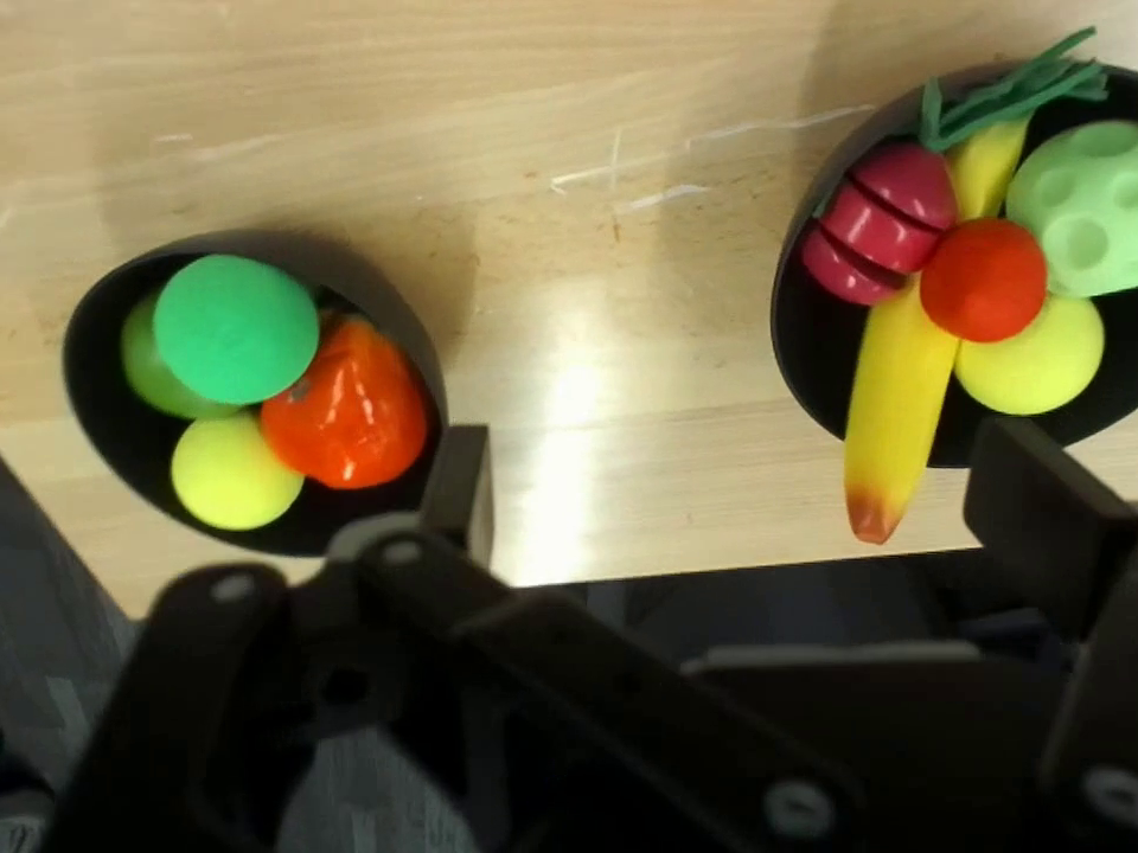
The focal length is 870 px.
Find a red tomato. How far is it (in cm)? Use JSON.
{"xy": [985, 282], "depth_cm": 31.1}
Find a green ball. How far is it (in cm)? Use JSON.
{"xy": [236, 328], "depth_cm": 33.1}
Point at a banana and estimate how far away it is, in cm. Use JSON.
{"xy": [900, 390], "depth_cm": 34.3}
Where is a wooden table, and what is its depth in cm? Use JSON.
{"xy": [606, 286], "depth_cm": 41.5}
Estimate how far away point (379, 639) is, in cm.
10.6
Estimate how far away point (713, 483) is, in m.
0.489
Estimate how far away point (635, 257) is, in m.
0.405
